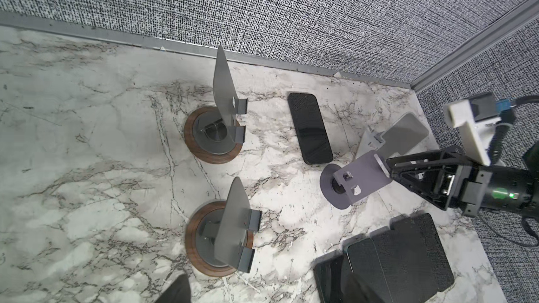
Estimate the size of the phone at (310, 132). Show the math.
Real size ≈ 14.6 cm
Edge pixels: (300, 93), (319, 163)
Size in the image = √((319 − 300)² + (163 − 93)²) = 73 px
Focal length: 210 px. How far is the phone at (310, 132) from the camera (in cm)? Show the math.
Distance from the camera = focal length × real size ÷ size in the image = 210 × 14.6 ÷ 73 = 42.0 cm
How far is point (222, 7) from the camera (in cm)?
36.7
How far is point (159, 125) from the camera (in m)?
0.31
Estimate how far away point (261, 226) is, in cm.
33.0
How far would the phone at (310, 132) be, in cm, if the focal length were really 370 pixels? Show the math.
Distance from the camera = focal length × real size ÷ size in the image = 370 × 14.6 ÷ 73 = 74.0 cm
